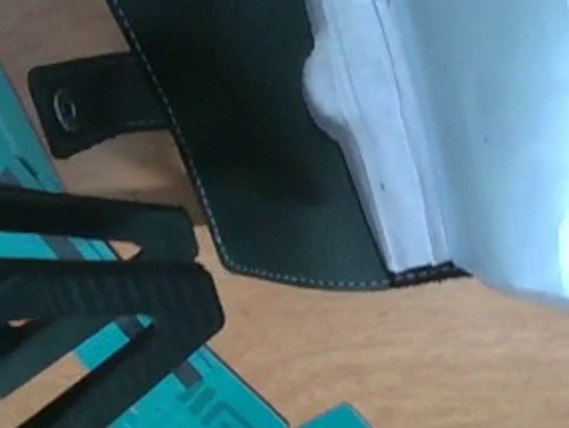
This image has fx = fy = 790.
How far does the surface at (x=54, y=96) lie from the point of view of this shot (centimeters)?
18.3

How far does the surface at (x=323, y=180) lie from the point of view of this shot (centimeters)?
18.9

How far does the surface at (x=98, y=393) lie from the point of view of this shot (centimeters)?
17.1

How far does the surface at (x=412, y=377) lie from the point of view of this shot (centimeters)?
21.9

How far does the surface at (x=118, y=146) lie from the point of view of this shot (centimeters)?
24.2

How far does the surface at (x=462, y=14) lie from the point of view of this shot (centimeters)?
14.6

